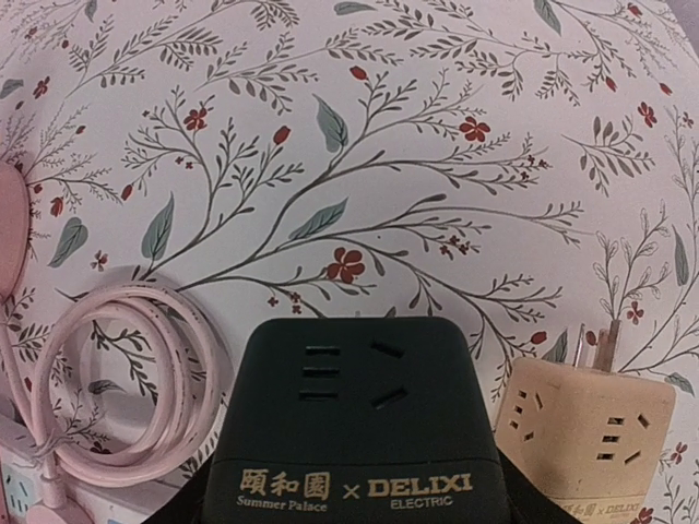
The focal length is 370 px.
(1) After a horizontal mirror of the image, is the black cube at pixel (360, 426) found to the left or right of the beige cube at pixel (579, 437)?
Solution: Right
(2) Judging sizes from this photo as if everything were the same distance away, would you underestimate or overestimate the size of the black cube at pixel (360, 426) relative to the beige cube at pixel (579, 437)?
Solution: Overestimate
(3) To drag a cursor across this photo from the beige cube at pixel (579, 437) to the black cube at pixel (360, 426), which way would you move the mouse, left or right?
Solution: Left
